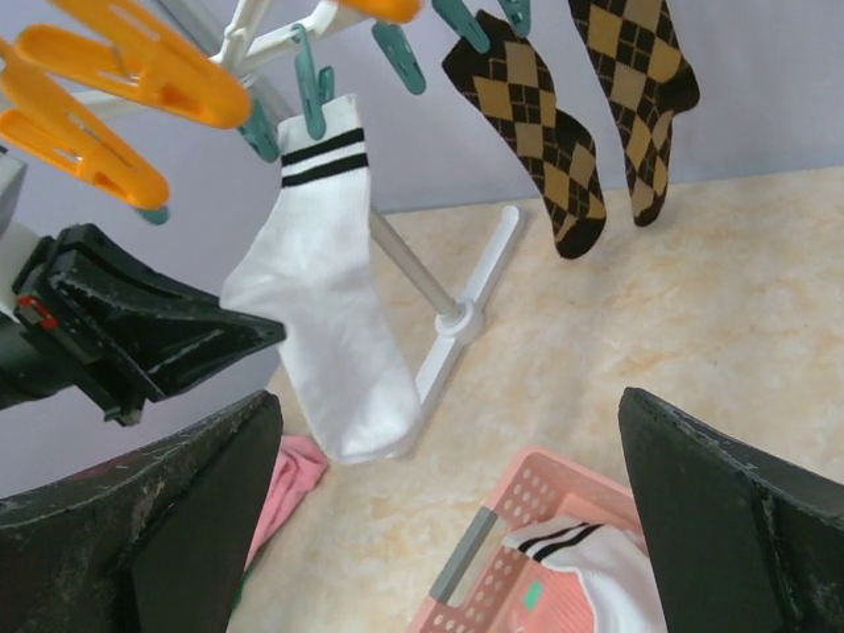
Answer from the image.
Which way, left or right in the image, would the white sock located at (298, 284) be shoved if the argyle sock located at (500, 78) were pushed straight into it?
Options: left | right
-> left
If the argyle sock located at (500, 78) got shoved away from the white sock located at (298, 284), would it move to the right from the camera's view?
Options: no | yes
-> yes
